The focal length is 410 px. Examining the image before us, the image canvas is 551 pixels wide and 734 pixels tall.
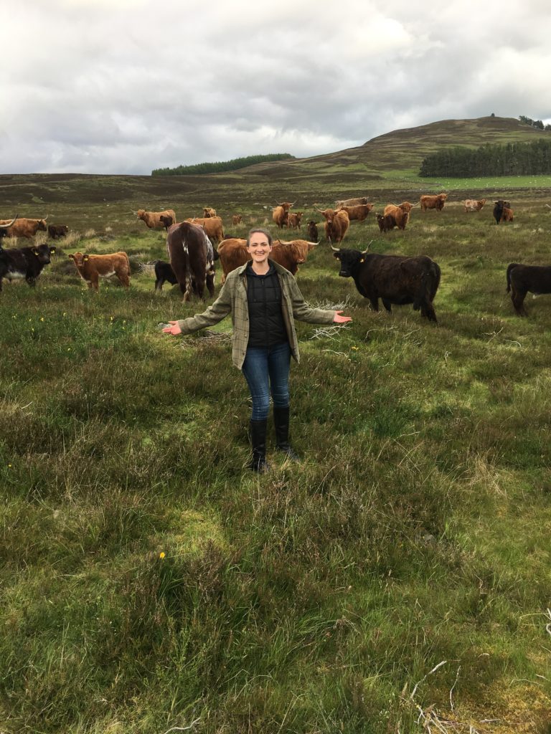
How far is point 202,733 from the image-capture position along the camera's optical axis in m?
1.87

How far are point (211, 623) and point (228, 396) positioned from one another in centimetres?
309

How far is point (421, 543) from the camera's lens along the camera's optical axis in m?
3.21

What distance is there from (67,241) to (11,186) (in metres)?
72.5

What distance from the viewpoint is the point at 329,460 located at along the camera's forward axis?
4082mm

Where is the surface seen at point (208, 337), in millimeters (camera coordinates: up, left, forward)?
(527, 1186, 7336)

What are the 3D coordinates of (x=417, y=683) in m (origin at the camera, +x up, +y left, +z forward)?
(-1.60, -0.72, 2.10)

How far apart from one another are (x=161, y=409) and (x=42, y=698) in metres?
3.14

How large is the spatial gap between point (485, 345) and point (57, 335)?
782 cm

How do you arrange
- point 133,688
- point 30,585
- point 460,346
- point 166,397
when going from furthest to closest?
1. point 460,346
2. point 166,397
3. point 30,585
4. point 133,688

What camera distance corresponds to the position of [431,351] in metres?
7.73

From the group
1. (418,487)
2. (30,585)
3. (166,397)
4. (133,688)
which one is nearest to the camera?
(133,688)

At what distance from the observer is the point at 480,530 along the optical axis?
3482 millimetres

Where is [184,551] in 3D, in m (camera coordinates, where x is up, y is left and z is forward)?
(-1.30, 0.64, 2.92)

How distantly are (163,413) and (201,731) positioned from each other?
3314mm

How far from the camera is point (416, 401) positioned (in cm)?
586

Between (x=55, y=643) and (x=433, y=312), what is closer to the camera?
(x=55, y=643)

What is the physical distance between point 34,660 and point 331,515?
2.07m

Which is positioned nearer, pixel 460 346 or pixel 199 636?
pixel 199 636

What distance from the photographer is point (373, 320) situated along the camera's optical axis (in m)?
8.84

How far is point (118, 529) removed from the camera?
3033mm

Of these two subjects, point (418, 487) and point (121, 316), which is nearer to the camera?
point (418, 487)

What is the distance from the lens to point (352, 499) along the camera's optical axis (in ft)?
11.4
